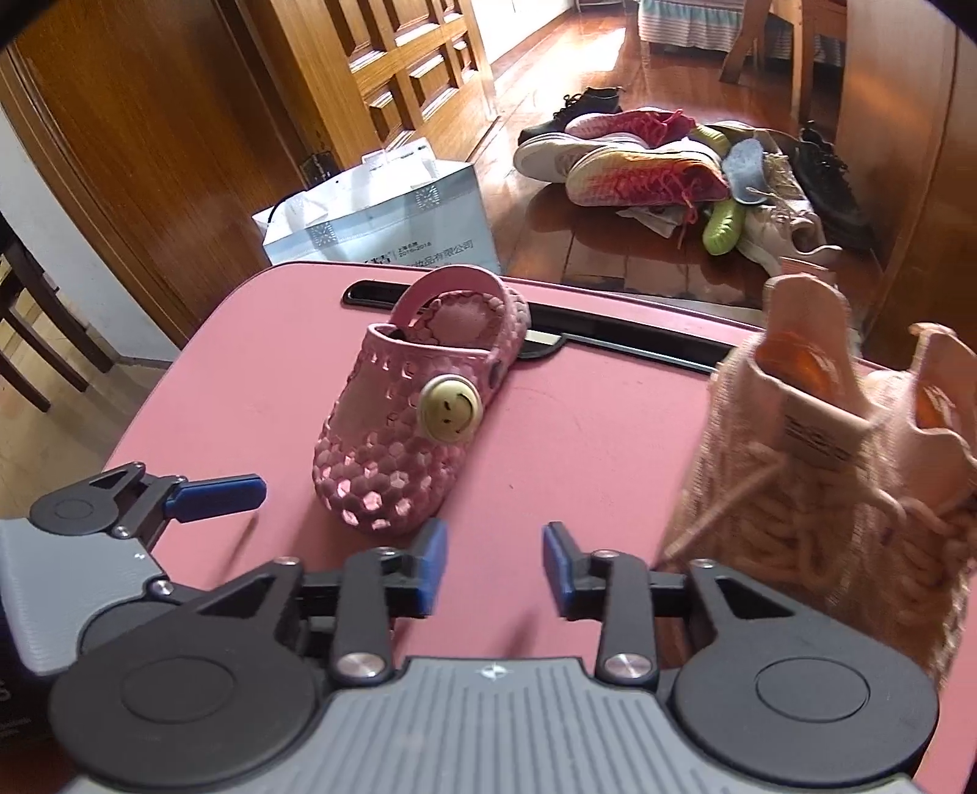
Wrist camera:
Scanning the image from right to left, is the smiley badge near [449, 407] passed before the sneakers near [819, 465]?
no
If the sneakers near [819, 465] tows the smiley badge near [449, 407] behind it, which way is the pair heading in the image, left or right?
right
If something moved straight from the lens to each object at the same pace, which trip, to the sneakers near [819, 465] or the smiley badge near [449, 407], would be slower?
the smiley badge
For a time-of-flight sensor at the lens, would the sneakers near [819, 465] or the smiley badge near [449, 407] return its echo earlier? Answer the sneakers near [819, 465] or the smiley badge near [449, 407].
the sneakers
